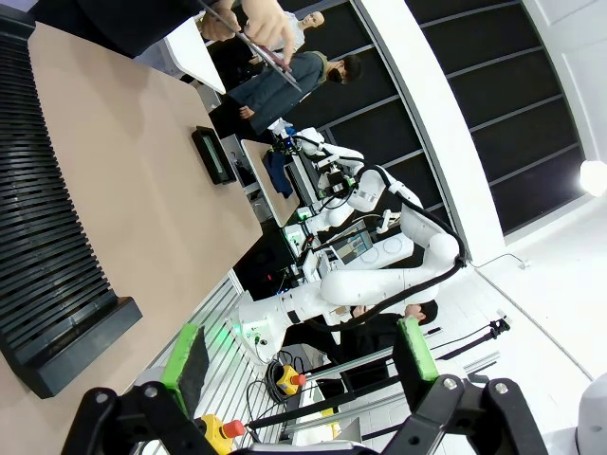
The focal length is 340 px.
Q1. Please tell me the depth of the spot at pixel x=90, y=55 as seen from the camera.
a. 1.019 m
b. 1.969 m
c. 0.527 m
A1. c. 0.527 m

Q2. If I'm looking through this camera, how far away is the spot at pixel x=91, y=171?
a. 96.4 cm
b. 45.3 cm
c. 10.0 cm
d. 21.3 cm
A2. b. 45.3 cm

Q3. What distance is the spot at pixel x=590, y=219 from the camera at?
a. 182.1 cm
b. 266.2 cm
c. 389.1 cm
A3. c. 389.1 cm

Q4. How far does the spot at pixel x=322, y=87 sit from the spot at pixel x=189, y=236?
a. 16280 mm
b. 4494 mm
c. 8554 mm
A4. b. 4494 mm

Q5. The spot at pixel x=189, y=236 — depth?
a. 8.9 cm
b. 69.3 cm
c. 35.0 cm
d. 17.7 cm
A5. b. 69.3 cm

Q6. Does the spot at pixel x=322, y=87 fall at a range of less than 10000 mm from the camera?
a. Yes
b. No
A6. a. Yes

